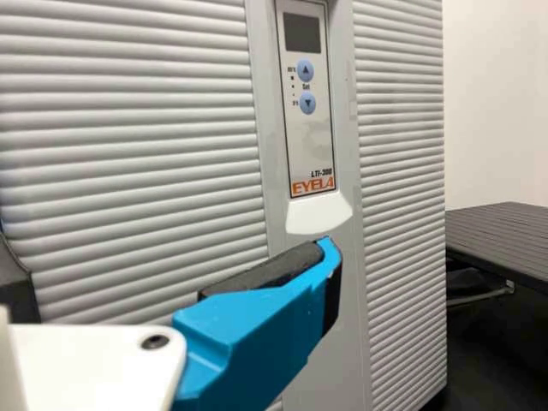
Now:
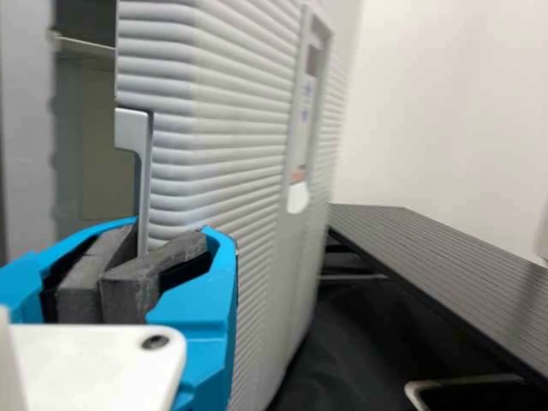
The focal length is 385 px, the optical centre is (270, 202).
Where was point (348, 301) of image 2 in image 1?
[482, 335]
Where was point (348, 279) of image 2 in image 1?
[468, 303]
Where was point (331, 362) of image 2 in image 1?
out of view
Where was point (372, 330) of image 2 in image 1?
[533, 373]
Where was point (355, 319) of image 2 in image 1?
[504, 360]
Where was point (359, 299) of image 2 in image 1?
[494, 329]
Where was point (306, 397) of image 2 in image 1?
out of view
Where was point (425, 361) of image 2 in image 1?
out of view
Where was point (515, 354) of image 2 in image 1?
out of view
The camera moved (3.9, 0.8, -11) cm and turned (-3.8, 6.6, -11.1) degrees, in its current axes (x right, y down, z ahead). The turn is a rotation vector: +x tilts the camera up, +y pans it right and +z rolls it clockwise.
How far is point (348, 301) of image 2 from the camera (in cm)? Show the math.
Same point in image 1: (482, 335)
Lens distortion: small
Without the rotation = (482, 335) rotated by (3.8, -6.6, 11.1) degrees = (399, 333)
Shift in x = 399 - 348 = 51 px
Pixels from centre = 399 - 270 = 129 px
Depth = (focal length · move right - pixels from centre · move ahead) / shift = (385 · 3.9 - 129 · (-11)) / 51 = (1501.5 - (-1419)) / 51 = 2920.5 / 51 = 57.3 cm
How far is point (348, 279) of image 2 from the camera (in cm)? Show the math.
Same point in image 1: (468, 303)
Lens distortion: small
Without the rotation = (468, 303) rotated by (3.8, -6.6, 11.1) degrees = (393, 302)
Shift in x = 393 - 348 = 45 px
Pixels from centre = 393 - 270 = 123 px
Depth = (focal length · move right - pixels from centre · move ahead) / shift = (385 · 3.9 - 123 · (-11)) / 45 = (1501.5 - (-1353)) / 45 = 2854.5 / 45 = 63.4 cm
